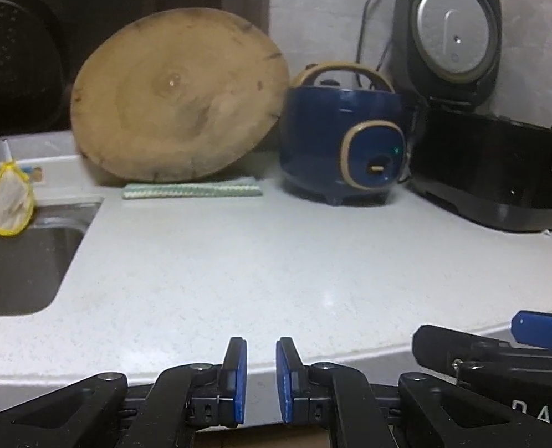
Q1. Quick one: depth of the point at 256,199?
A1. 67.4 centimetres.

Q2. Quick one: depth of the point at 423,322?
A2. 33.5 centimetres.

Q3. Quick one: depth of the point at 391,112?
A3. 60.9 centimetres.

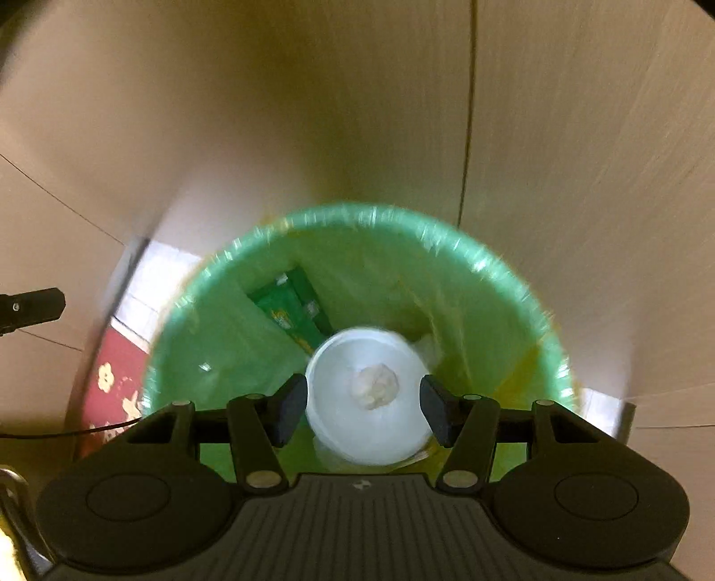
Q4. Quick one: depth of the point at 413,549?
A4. 3.8 centimetres.

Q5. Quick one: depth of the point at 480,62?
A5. 9.0 centimetres.

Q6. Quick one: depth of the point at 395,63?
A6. 10.5 centimetres.

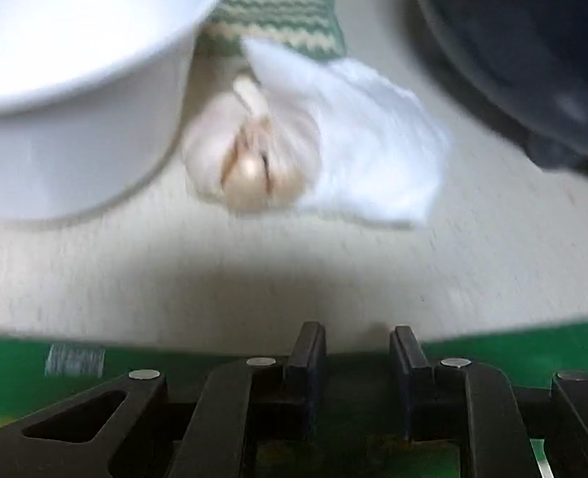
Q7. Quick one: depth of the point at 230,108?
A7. 19.7 centimetres.

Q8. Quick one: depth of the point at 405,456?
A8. 14.6 centimetres.

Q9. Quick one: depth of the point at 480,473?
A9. 6.5 centimetres.

